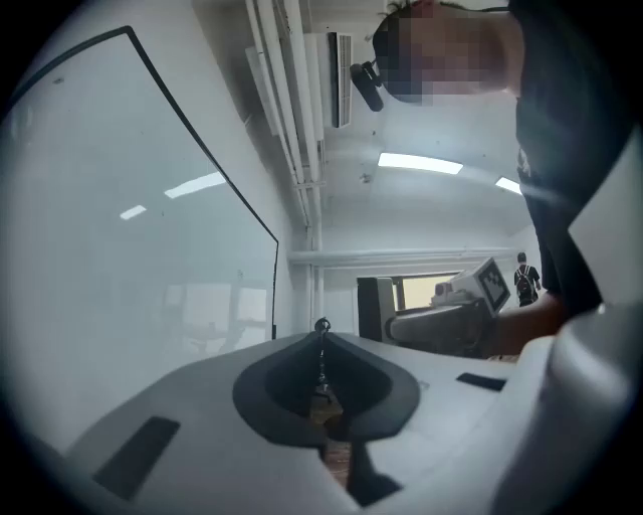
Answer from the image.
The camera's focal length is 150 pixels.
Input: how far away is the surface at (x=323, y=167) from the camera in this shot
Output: approximately 6.9ft
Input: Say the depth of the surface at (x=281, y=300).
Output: approximately 7.0ft
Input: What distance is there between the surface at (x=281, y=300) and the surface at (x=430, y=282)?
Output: approximately 10.2ft
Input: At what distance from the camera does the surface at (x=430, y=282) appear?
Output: approximately 9.6ft
